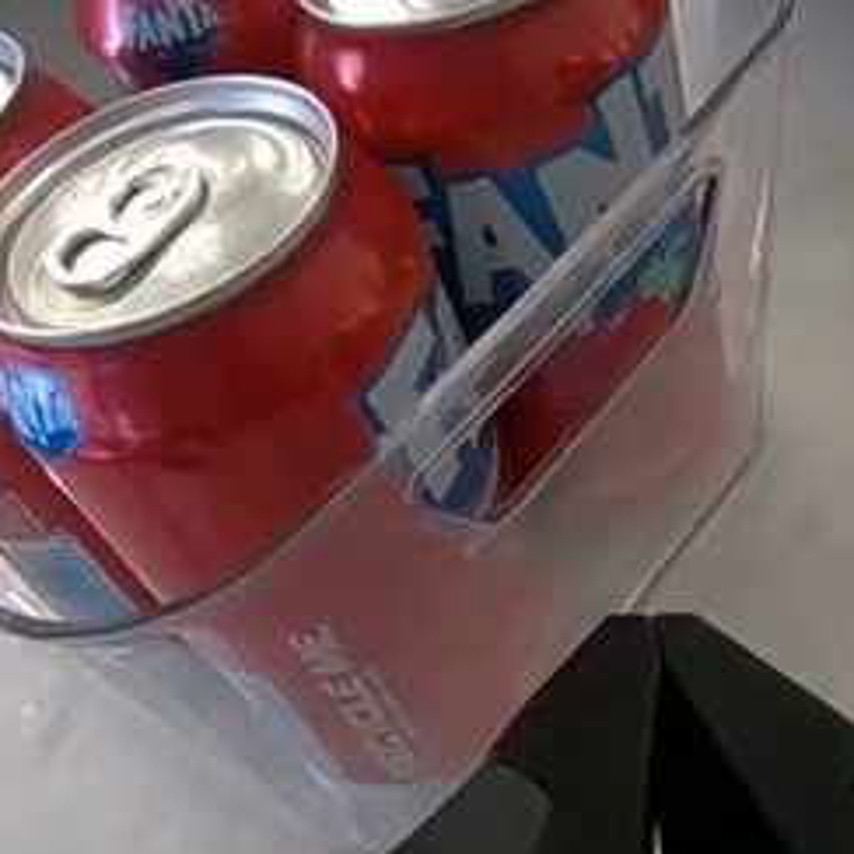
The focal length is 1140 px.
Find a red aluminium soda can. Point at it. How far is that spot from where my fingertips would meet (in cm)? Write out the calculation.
Where the fingertips would meet: pixel (667, 672), depth ≈ 11.0 cm
Red aluminium soda can: pixel (197, 281), depth ≈ 13.9 cm
Forward = object depth - fingertip depth = 13.9 - 11.0 = 2.9 cm
Right of the fingertips ≈ -5.5 cm
Down from the fingertips ≈ -4.3 cm
Total distance = √(forward² + right² + down²) = √(2.9² + (-5.5)² + (-4.3)²) = 7.6 cm
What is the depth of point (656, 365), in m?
0.219
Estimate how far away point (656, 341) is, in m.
0.212
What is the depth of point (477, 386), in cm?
15.0
